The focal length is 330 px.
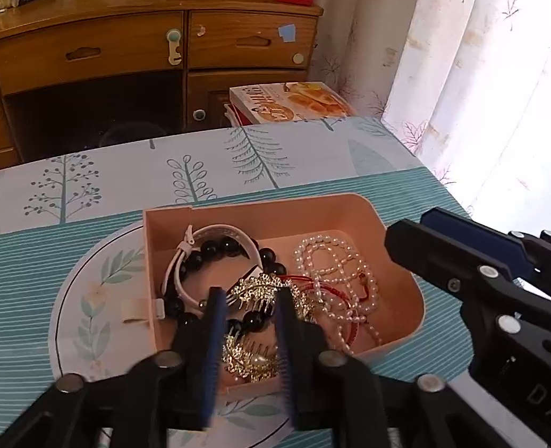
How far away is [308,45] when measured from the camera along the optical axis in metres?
0.765

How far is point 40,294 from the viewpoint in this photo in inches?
7.88

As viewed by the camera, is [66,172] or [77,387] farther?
[66,172]

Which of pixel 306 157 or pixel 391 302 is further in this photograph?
pixel 306 157

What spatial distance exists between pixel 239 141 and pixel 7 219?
265 millimetres

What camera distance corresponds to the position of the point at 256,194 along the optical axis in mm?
307

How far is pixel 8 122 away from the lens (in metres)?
0.607

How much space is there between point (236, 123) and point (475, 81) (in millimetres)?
471

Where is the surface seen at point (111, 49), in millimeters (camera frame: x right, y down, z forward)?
(-370, -396, 599)

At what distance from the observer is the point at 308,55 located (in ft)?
2.598

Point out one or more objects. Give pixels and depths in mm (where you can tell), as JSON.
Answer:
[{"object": "black bead bracelet", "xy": [222, 247]}, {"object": "curtain", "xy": [525, 59]}, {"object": "red cord", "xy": [338, 294]}, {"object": "printed box", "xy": [291, 101], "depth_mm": 636}, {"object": "gold hair comb", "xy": [254, 290], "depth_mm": 210}, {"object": "pink tray", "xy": [399, 282], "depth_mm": 226}]

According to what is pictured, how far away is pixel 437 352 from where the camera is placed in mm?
226

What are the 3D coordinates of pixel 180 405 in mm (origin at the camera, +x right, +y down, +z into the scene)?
(-20, 40, 62)

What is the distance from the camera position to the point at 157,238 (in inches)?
8.93

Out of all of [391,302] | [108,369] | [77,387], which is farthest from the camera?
[391,302]

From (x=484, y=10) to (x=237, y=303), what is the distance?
51.9 centimetres

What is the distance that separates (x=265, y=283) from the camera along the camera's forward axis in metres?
0.212

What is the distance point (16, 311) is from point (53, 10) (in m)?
0.753
